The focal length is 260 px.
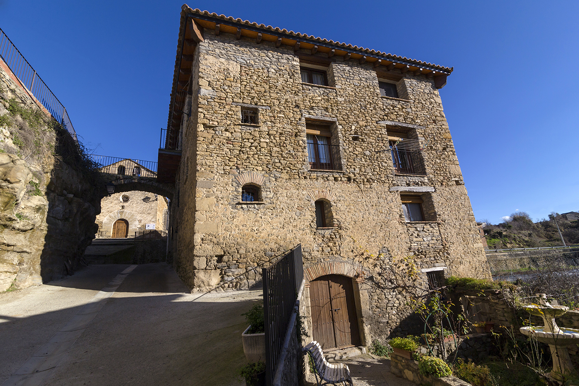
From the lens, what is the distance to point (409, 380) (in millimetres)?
6113

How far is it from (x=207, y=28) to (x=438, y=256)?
11.3 m

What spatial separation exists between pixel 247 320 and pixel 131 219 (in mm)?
24101

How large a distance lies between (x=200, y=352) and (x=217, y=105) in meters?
6.80

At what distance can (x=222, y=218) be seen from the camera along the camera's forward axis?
23.7 feet

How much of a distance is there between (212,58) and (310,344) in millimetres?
8803

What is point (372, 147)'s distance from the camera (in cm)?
964

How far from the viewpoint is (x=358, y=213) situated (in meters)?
8.60

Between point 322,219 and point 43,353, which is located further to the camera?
point 322,219

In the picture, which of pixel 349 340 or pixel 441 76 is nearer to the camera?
pixel 349 340

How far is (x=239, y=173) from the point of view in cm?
774

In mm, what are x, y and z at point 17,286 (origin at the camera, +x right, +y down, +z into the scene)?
(-6955, 2384, 6590)

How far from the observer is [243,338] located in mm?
3145

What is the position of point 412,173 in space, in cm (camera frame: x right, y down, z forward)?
(489, -79, 1027)

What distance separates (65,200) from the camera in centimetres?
895

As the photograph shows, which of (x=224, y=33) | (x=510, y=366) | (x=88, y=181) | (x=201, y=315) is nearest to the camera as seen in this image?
(x=201, y=315)

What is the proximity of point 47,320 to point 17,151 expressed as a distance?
197 inches

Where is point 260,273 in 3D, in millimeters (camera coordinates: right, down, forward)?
(-828, 2266, 7266)

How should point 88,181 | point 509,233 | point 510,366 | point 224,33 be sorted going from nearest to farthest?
1. point 510,366
2. point 224,33
3. point 88,181
4. point 509,233

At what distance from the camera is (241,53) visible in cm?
912

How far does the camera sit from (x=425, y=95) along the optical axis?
11367mm

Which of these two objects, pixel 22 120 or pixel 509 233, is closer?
pixel 22 120

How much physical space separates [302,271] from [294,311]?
288 cm
